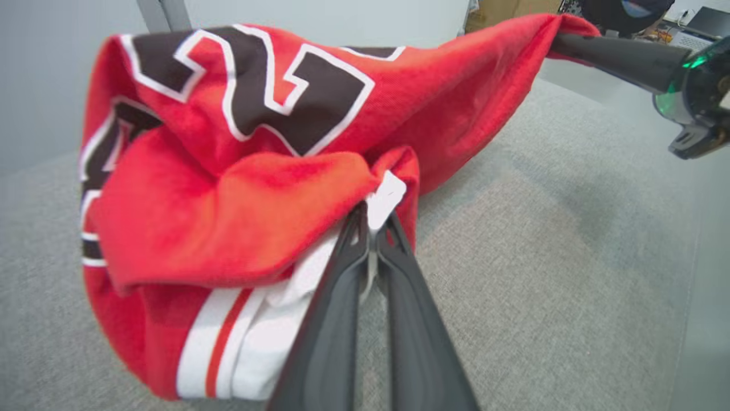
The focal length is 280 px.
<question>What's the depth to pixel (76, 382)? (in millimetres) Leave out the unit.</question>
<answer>117</answer>
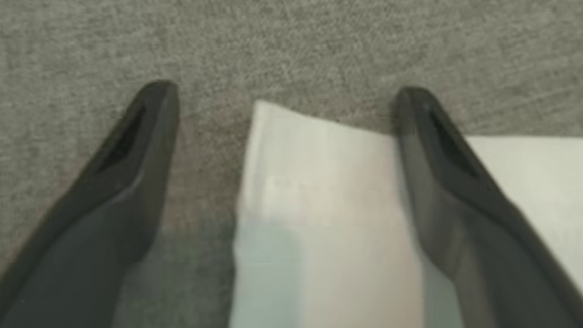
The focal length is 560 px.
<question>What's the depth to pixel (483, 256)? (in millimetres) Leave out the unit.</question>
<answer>71</answer>
